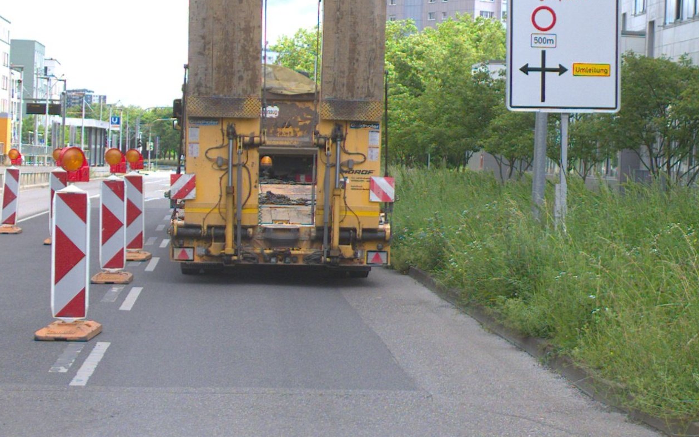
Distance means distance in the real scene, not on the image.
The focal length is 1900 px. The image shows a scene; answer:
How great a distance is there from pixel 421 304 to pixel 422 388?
22.1ft

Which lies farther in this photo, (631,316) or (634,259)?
(634,259)

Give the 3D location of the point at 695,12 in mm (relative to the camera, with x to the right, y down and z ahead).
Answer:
(10440, -6177, 57162)

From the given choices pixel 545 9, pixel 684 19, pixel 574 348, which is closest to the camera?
pixel 574 348

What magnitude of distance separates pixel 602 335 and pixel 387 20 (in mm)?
8246

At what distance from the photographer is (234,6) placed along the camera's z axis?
21.0 m

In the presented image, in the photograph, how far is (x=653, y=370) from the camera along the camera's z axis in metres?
11.5

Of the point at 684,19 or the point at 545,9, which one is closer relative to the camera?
the point at 545,9

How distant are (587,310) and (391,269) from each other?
432 inches

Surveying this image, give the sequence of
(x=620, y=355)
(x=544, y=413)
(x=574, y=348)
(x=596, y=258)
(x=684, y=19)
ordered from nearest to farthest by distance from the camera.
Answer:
(x=544, y=413)
(x=620, y=355)
(x=574, y=348)
(x=596, y=258)
(x=684, y=19)

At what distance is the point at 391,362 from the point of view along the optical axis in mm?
14304

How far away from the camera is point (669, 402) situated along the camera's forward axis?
1065cm

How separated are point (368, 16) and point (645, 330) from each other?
9486 millimetres

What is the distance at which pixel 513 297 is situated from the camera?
56.2ft

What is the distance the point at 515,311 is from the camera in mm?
16900

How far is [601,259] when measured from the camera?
51.4 feet

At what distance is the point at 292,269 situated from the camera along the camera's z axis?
2466 cm

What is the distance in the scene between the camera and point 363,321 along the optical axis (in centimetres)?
1775

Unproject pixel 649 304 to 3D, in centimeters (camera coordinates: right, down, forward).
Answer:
(213, 60, 1344)

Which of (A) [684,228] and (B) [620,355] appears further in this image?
(A) [684,228]

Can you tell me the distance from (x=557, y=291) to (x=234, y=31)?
6.78 meters

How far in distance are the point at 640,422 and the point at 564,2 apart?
10102 millimetres

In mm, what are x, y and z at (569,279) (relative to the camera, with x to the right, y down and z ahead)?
(1756, 479, 15138)
